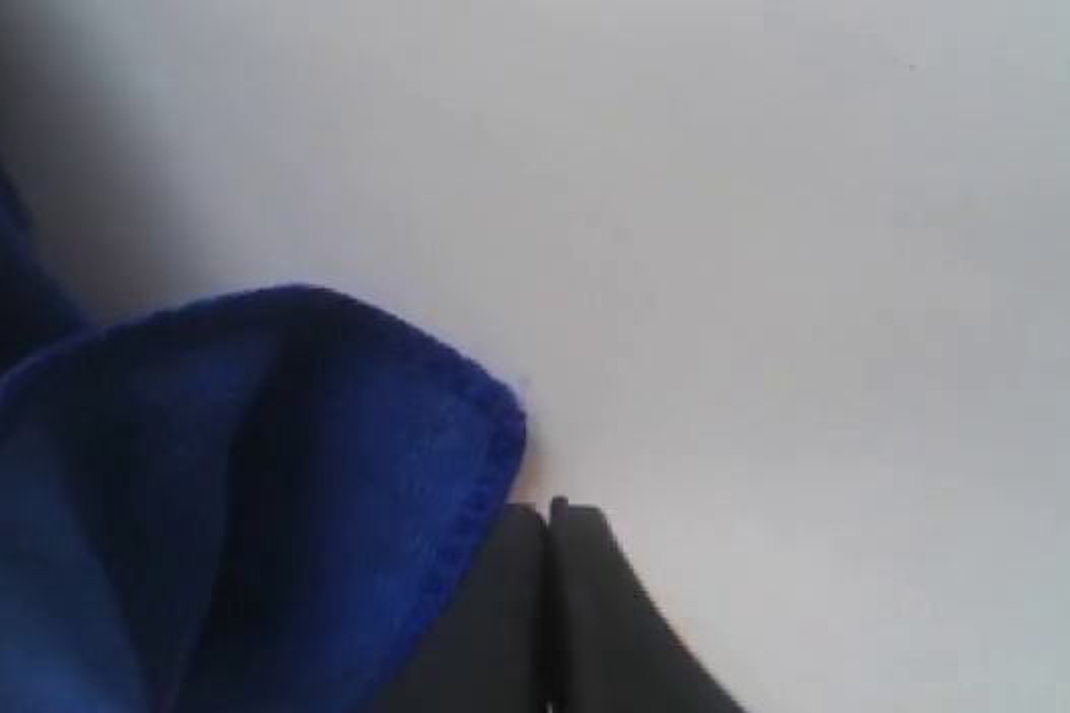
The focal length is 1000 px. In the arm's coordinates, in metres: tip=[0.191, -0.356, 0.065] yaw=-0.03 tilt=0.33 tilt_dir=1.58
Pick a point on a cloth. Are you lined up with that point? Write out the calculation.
Cloth: at (181, 531)
Spot straight below the gripper: (545, 509)
Gap right in the image: about -0.057 m
Gap up in the image: about -0.004 m
Image right, in the arm's axes = (cos(yaw), sin(yaw)) = (cos(-0.03), sin(-0.03)) = (1.000, -0.030)
Image up, in the arm's axes = (-sin(yaw), cos(yaw)) = (0.030, 1.000)
Move = gap right * image right + gap up * image up = -0.057 * (1.000, -0.030) + (-0.004) * (0.030, 1.000) = (-0.057, -0.002) m
Goal = tip + move = (0.191, -0.356) + (-0.057, -0.002) = (0.134, -0.358) m
Distance to move = sqrt((-0.057)^2 + (-0.002)^2) = 0.057 m
Lined up (within 0.02 m)? 0.057 >= 0.02, so no
